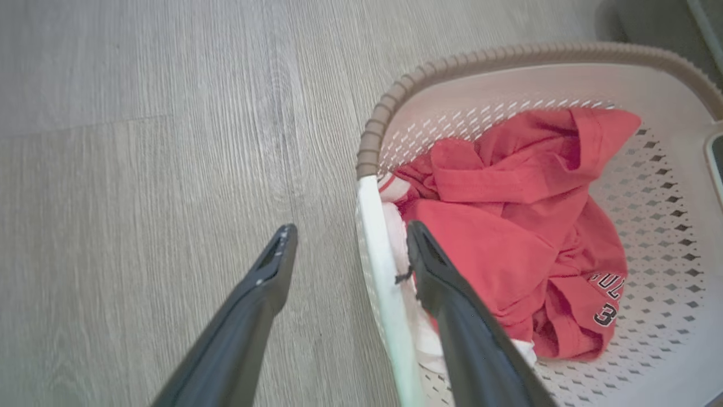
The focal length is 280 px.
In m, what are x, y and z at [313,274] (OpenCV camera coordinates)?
(-0.044, 0.078, 0.265)

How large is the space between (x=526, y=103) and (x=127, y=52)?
15.48 inches

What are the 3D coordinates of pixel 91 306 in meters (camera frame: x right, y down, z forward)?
(-0.235, 0.098, 0.229)

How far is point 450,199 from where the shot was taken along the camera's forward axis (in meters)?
0.237

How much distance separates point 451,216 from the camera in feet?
0.759

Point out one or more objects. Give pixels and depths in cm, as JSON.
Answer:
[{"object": "white side handle", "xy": [389, 305], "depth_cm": 10.8}]

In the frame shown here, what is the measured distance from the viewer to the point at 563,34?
40.4cm

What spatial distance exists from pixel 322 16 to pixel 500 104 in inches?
9.60

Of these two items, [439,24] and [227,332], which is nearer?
[227,332]

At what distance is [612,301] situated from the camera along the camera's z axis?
247 mm

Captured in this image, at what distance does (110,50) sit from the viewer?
280mm

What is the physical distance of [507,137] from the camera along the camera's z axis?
240mm

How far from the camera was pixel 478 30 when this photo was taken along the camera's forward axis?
1.221ft

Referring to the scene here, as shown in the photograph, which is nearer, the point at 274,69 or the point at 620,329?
the point at 620,329

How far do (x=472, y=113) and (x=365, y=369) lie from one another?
0.810ft

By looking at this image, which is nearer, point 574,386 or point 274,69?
point 574,386

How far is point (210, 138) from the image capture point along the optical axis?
0.278 meters

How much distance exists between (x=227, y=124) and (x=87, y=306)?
0.205 meters
